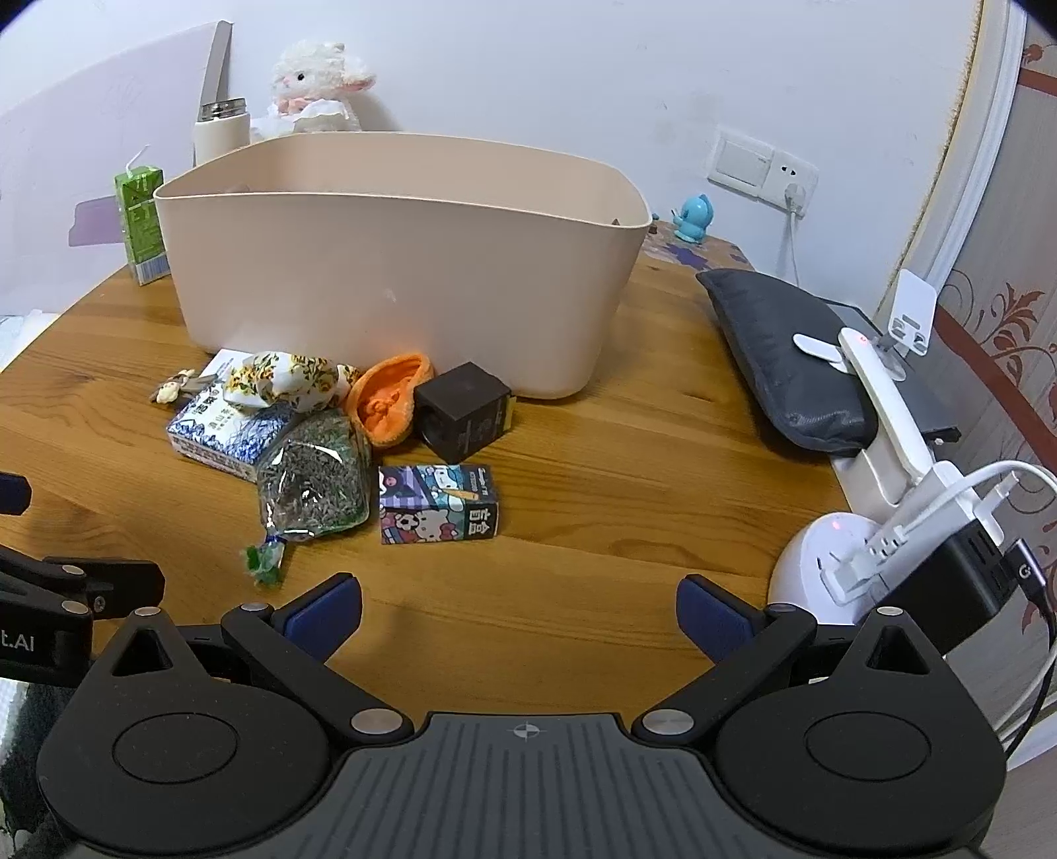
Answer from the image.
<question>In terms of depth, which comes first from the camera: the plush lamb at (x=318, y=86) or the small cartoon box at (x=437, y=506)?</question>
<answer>The small cartoon box</answer>
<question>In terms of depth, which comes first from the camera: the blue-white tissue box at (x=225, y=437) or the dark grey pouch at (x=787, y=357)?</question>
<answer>The blue-white tissue box</answer>
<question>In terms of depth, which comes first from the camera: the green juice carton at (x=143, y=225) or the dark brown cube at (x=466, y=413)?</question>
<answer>The dark brown cube</answer>
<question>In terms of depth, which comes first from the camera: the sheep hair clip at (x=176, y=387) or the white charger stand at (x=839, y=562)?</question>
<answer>The white charger stand</answer>
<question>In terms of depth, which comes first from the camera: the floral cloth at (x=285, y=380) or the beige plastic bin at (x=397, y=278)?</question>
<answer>The floral cloth</answer>
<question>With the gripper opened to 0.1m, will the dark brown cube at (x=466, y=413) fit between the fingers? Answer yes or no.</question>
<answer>Yes</answer>
